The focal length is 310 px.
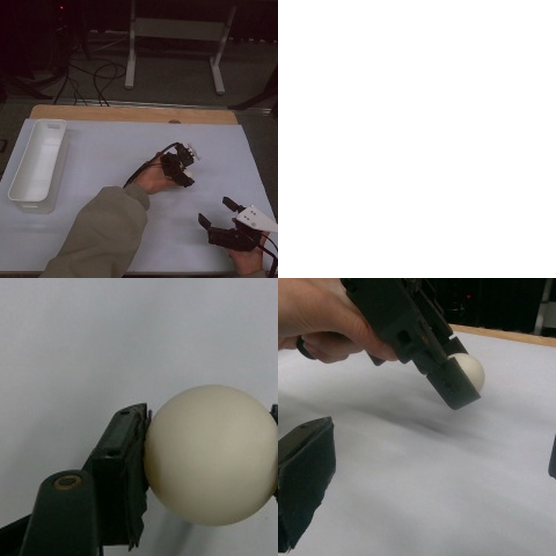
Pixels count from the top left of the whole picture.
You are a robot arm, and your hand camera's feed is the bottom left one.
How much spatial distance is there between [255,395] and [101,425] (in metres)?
0.08

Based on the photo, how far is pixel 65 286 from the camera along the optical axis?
18.1cm

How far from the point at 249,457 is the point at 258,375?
0.10 metres

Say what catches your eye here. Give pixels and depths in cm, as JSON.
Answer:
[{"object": "cream-white ball", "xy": [213, 455], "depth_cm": 6.6}]

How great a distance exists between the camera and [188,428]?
70 millimetres

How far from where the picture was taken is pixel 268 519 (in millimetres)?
137

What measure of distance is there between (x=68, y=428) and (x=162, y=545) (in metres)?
0.07

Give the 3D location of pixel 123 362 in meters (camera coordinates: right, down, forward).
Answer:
(-0.008, -0.028, 0.165)

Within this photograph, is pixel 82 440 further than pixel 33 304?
No

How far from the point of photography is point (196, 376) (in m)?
0.16

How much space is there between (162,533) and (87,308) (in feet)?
0.40

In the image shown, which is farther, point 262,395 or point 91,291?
point 91,291

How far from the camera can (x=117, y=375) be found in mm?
164

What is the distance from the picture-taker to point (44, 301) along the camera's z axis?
0.18m

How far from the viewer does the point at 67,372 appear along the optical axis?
0.17 m

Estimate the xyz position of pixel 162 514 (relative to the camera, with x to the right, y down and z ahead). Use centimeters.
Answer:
(1.1, 4.5, 14.3)

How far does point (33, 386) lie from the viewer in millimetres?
165
